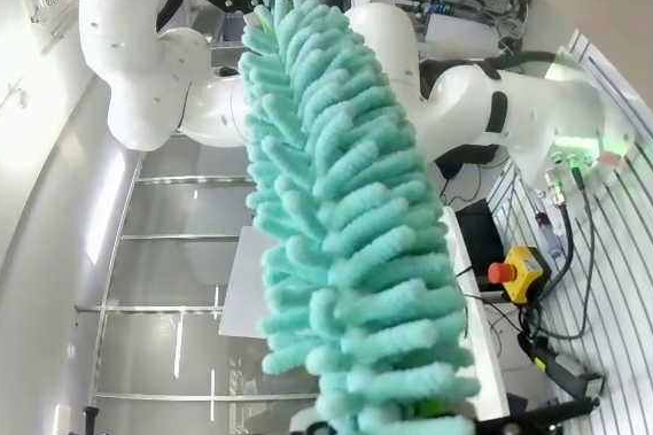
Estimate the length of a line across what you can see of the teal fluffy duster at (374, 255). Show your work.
Real span ≈ 5.2 cm
Opposite edges: (265, 274), (444, 244)
Span in the image = sqrt((444 - 265)^2 + (274 - 244)^2) = 181 px
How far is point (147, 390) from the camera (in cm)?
226.2
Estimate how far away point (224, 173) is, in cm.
308.6
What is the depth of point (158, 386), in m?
2.30
